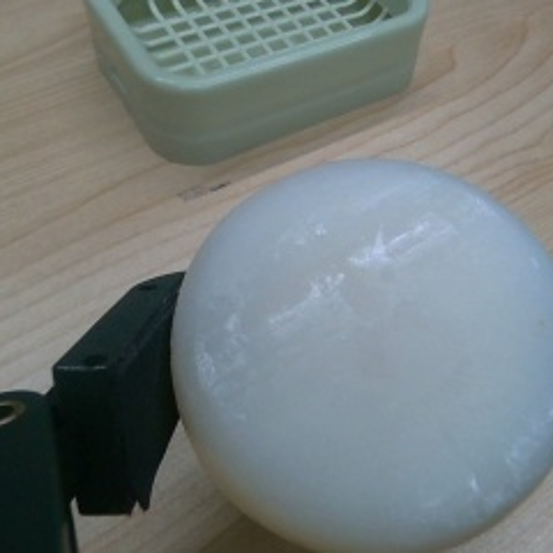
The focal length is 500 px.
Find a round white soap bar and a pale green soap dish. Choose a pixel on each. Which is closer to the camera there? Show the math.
Round white soap bar: pixel (376, 342), depth: about 7.0 cm
Pale green soap dish: pixel (229, 72), depth: about 16.5 cm
Comparison: 7.0 < 16.5
Answer: round white soap bar
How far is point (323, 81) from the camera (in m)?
0.187
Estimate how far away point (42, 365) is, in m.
0.142
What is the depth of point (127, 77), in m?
0.173
